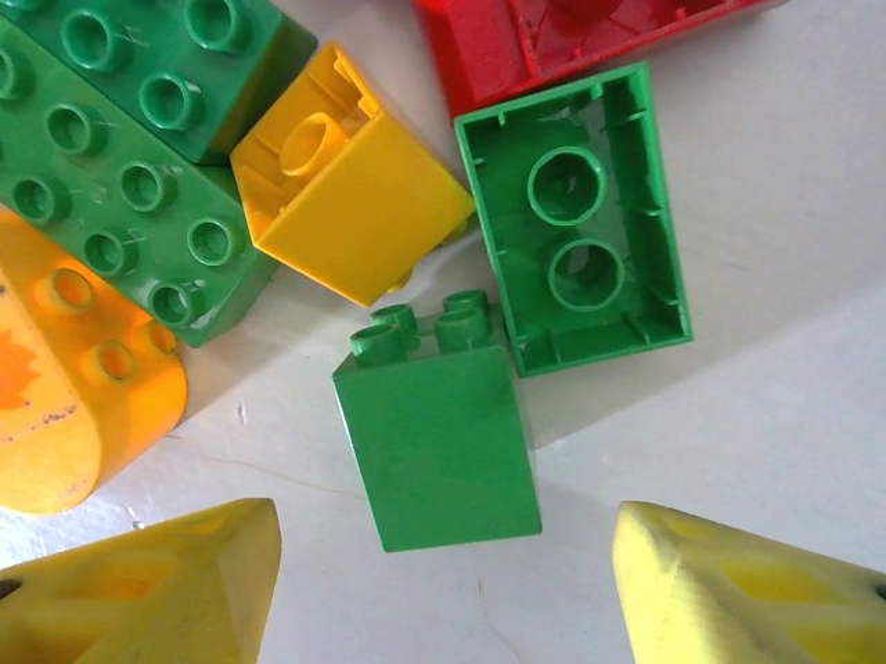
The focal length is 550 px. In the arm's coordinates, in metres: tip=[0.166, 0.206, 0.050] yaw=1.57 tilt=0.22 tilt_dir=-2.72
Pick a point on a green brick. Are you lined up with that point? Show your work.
Green brick: pixel (436, 443)
Where the gripper would land: (451, 500)
Error right in the image ~ -0.003 m
Error up in the image ~ 0.011 m
Image right, in the arm's axes = (cos(yaw), sin(yaw)) = (cos(1.57), sin(1.57)) = (0.001, 1.000)
Image up, in the arm's axes = (-sin(yaw), cos(yaw)) = (-1.000, 0.001)
Move = error right * image right + error up * image up = -0.003 * (0.001, 1.000) + 0.011 * (-1.000, 0.001) = (-0.011, -0.003) m
Target = tip + move = (0.166, 0.206) + (-0.011, -0.003) = (0.155, 0.203) m
Distance to move = sqrt((-0.011)**2 + (-0.003)**2) = 0.011 m
Lined up (within 0.02 m)? 0.011 < 0.02, so yes
